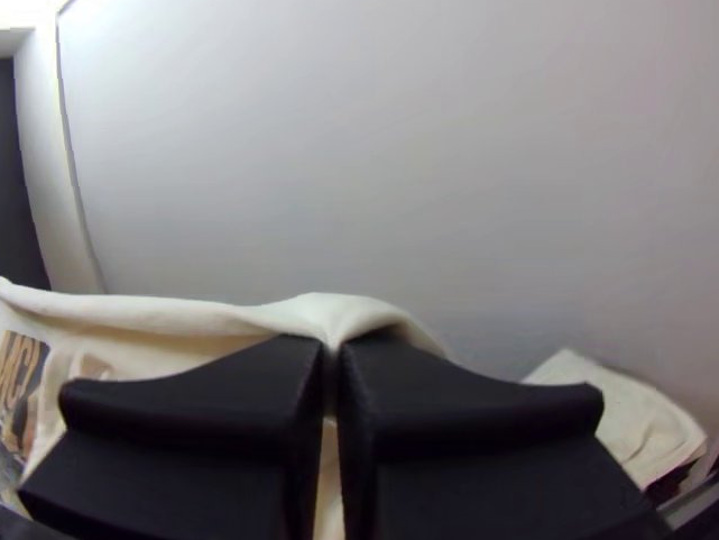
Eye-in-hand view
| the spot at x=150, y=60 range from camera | 73.5 cm |
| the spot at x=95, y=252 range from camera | 110.6 cm |
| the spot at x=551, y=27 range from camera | 45.4 cm |
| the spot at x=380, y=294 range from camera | 74.6 cm |
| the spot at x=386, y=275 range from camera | 72.6 cm |
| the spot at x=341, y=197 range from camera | 69.8 cm |
